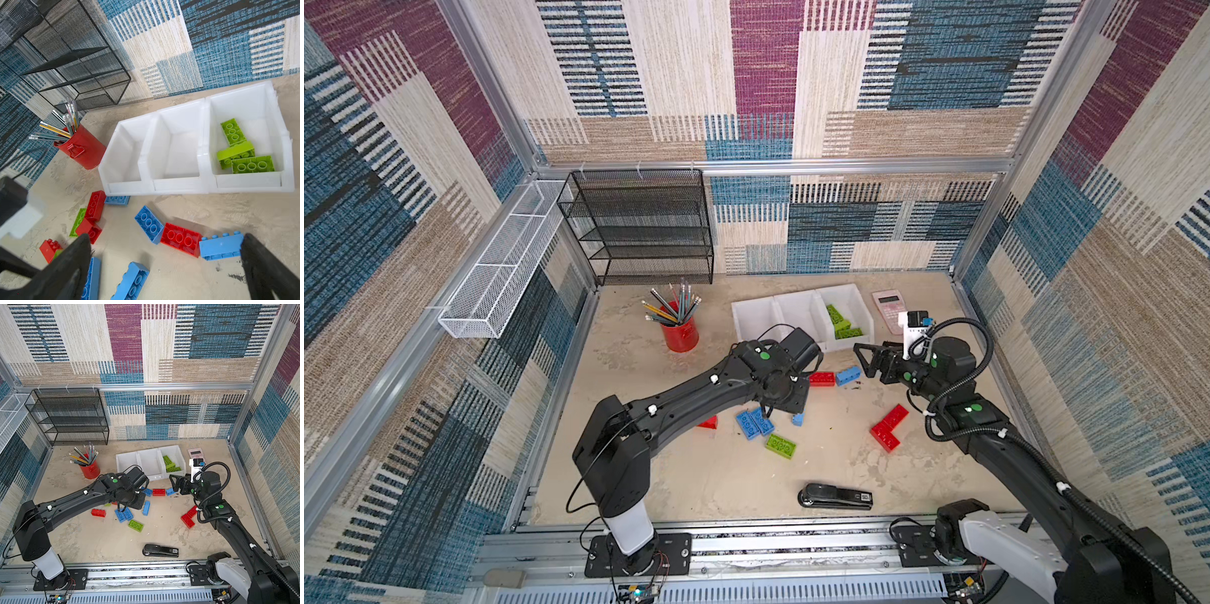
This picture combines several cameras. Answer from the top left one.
the white plastic bins seen at x=175, y=185 lateral offset from jaws: right 0.020 metres
forward distance from fingertips along the gripper's pointing direction to the white plastic bins seen at x=175, y=185: 0.189 metres
